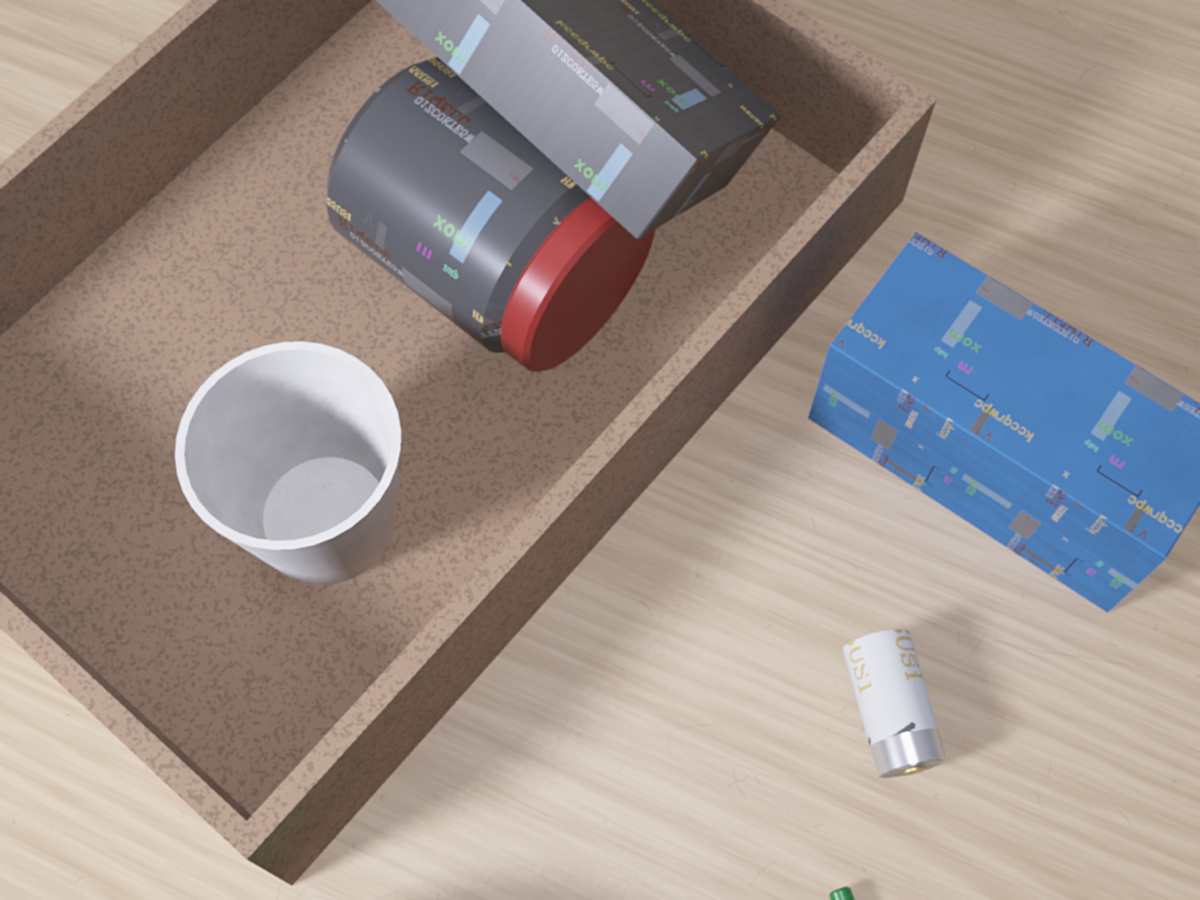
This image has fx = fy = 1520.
<question>If you stretched a string from the spot at 335,677 straight to the battery seen at 894,703, how long would it be? (Unit: centimeters) A rough figure will do.</question>
<answer>About 21 cm apart.</answer>
<question>If you stretched a string from the cup seen at 295,459 straight to the spot at 611,138, how long would it be? (Unit: centimeters) A rough figure will do.</question>
<answer>About 18 cm apart.</answer>
<question>If you stretched a string from the box seen at 1015,422 straight to the jar seen at 479,219, how long would it be? (Unit: centimeters) A rough figure will do.</question>
<answer>About 21 cm apart.</answer>
